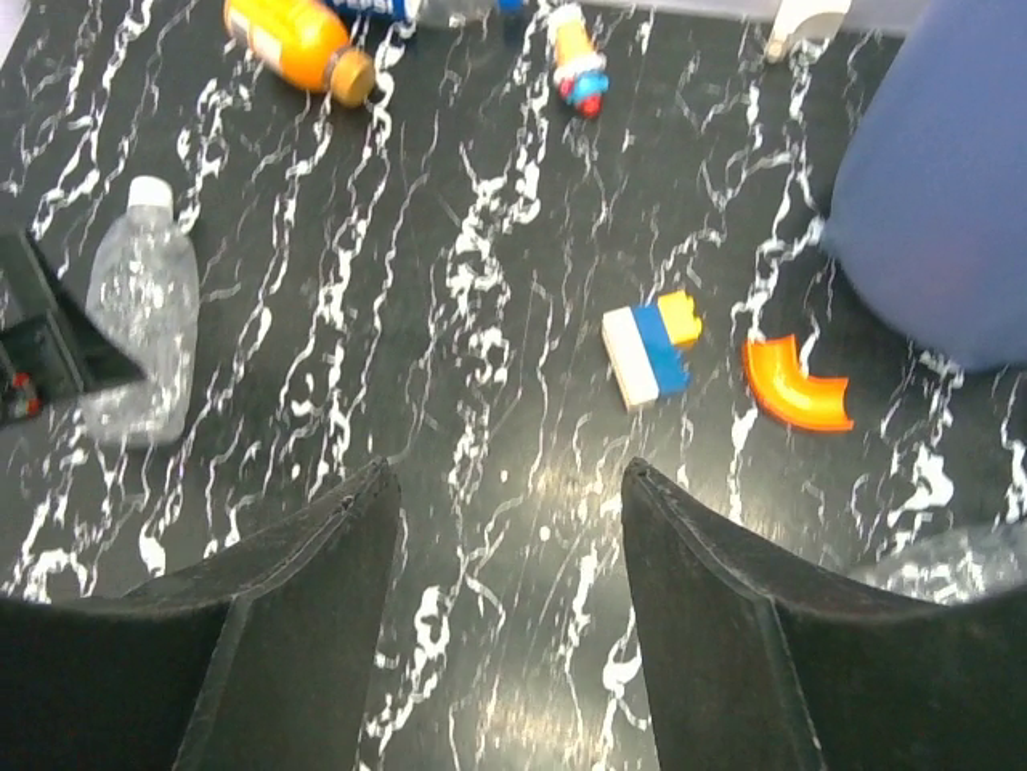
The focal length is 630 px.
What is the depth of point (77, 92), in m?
0.576
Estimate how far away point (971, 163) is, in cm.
27.6
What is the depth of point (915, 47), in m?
0.305
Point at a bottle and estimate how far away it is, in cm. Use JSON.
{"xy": [145, 285], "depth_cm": 47.5}
